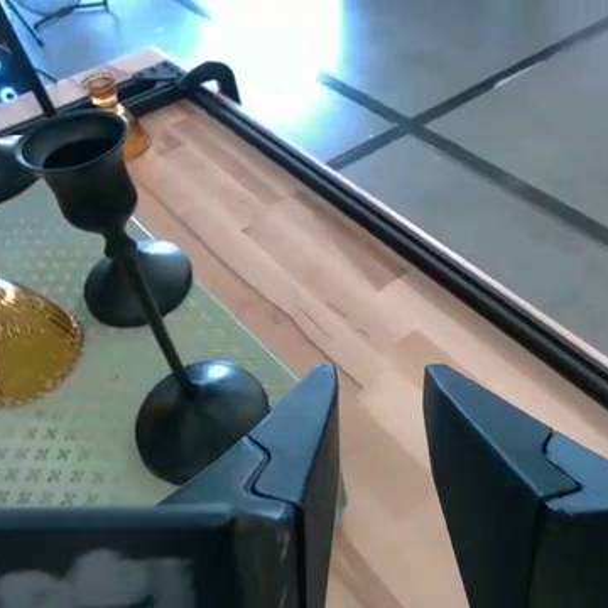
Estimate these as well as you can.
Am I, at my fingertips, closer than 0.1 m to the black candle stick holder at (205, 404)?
No
